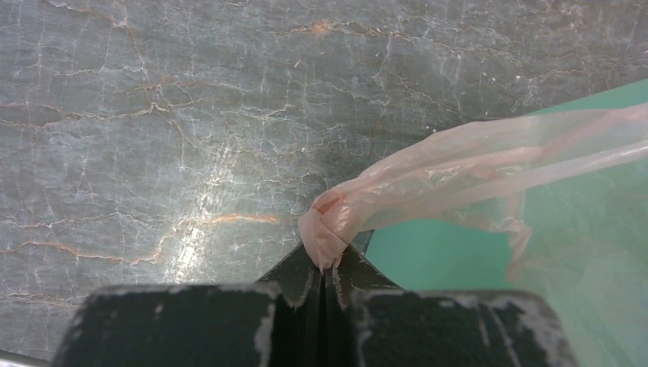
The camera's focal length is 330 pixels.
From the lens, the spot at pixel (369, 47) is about 28.9 cm away.
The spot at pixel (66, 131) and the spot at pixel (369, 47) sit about 25.4 cm from each other.
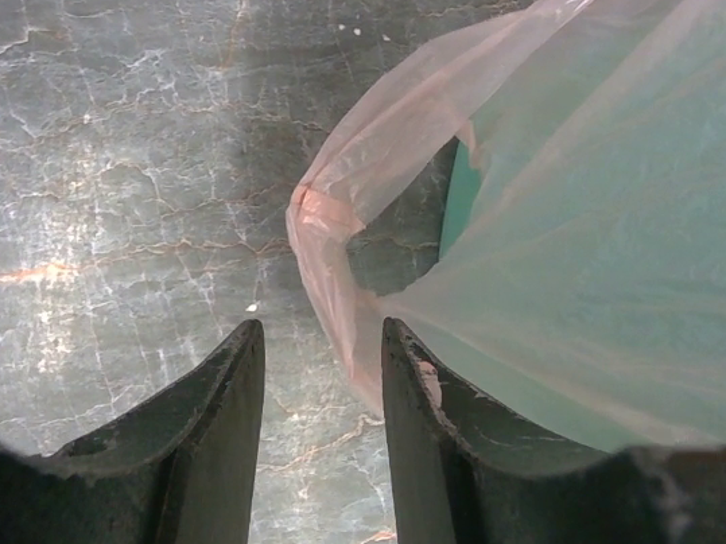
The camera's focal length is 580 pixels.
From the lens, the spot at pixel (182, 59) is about 23.8 cm away.
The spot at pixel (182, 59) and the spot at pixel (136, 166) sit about 4.9 cm from each other.
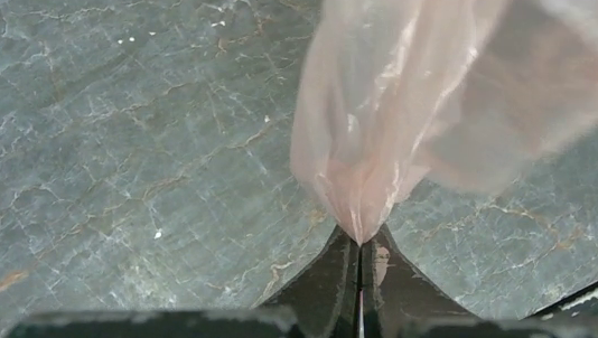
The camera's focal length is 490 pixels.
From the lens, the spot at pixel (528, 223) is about 37.2 cm away.
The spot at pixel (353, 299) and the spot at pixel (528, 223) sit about 33.6 cm from each other.
